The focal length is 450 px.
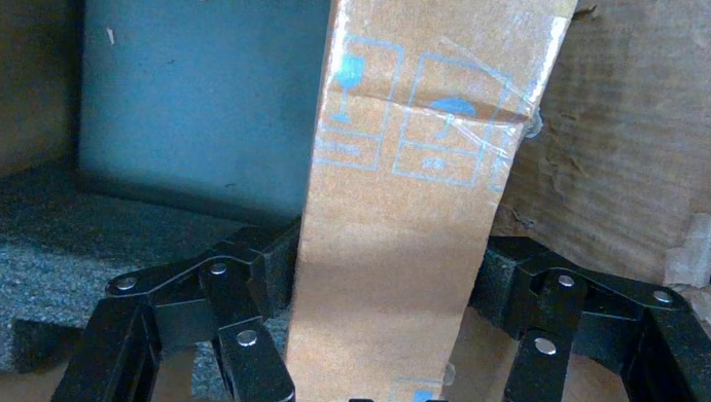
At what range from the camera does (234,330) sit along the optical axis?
0.089 meters

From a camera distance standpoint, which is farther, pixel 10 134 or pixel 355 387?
pixel 10 134

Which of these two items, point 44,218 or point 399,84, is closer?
point 399,84

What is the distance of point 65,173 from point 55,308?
139 millimetres

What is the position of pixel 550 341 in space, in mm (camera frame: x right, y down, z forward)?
(38, 28, 88)

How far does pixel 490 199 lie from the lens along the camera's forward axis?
0.121 m

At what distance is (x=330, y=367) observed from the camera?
136 millimetres

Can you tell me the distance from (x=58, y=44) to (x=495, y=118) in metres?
0.337

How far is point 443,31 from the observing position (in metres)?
0.105

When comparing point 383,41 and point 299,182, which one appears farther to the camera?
point 299,182

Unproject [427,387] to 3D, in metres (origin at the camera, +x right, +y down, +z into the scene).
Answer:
(0.022, 0.057, 0.138)

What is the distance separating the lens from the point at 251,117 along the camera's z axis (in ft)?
0.996

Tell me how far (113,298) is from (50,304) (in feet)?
0.525

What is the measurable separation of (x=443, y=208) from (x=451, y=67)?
0.037m

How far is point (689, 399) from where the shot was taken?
0.079 meters

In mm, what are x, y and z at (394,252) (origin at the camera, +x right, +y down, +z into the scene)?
(11, 14, 126)

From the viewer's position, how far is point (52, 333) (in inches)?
9.98

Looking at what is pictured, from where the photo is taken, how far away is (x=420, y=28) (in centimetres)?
10.5

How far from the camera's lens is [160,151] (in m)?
0.307

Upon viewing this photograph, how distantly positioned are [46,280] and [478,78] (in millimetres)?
224
